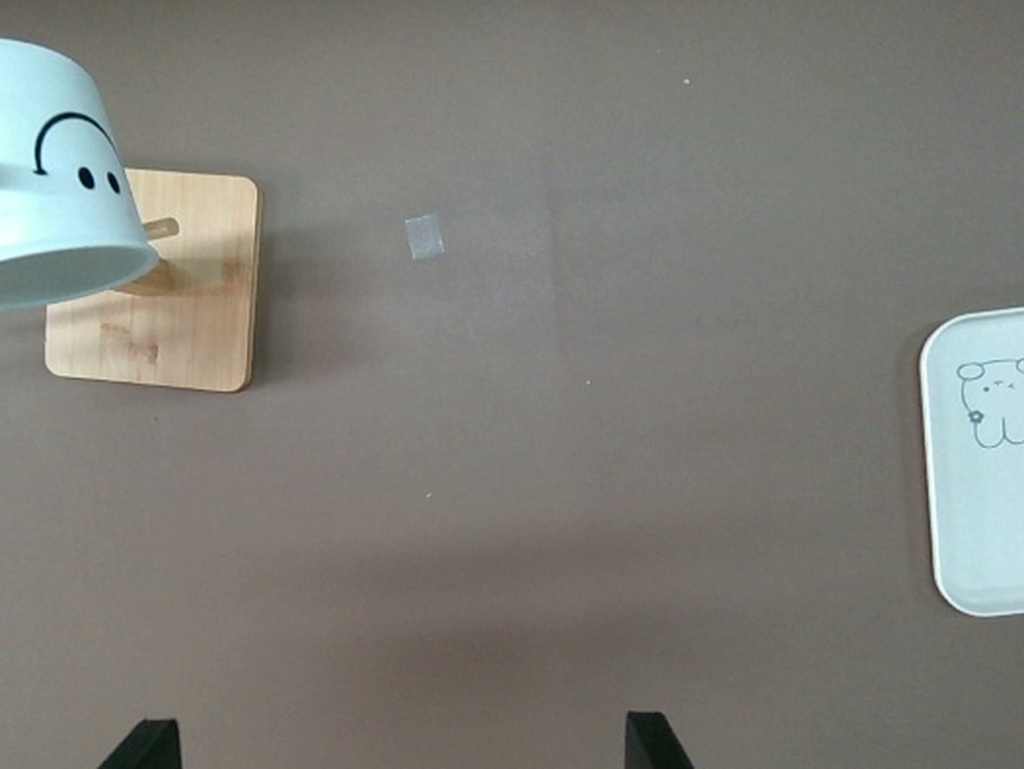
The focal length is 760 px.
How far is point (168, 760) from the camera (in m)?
0.15
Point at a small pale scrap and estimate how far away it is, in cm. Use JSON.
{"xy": [425, 226], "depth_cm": 55.7}
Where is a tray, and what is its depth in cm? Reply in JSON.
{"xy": [997, 370], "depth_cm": 53.4}
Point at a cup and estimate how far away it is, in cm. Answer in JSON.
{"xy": [14, 201], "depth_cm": 28.1}
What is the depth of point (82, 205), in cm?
29.6
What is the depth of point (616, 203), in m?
0.55
